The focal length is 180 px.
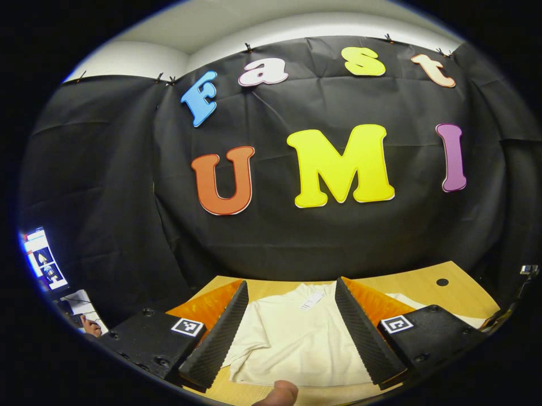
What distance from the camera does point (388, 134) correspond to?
1.532 feet

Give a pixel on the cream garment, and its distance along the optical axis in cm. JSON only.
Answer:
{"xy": [294, 338], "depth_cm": 33.4}

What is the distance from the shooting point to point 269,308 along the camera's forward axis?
1.610 ft

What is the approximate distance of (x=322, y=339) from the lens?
1.031ft

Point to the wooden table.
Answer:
(458, 293)

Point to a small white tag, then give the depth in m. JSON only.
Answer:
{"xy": [312, 300], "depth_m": 0.495}

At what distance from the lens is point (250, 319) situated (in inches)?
17.23

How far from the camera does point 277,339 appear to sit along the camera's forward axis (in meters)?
0.339

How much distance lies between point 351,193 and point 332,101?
386 mm

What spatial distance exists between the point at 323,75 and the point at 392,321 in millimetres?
823

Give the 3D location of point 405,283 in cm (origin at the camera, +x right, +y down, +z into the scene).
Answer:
(45.1, 32.1, 43.5)

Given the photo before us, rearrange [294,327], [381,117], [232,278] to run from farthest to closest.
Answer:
[232,278] → [381,117] → [294,327]

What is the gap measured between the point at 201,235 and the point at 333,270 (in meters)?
0.579

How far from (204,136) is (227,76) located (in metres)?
0.379

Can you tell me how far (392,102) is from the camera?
449 mm

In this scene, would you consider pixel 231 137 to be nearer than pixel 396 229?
No

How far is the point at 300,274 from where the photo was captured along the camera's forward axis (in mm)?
636

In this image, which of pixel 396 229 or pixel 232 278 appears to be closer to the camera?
pixel 396 229

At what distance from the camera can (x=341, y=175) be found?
53.3 centimetres

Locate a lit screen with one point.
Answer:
[44,260]

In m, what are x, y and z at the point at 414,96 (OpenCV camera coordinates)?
(0.528, -0.480, 0.406)
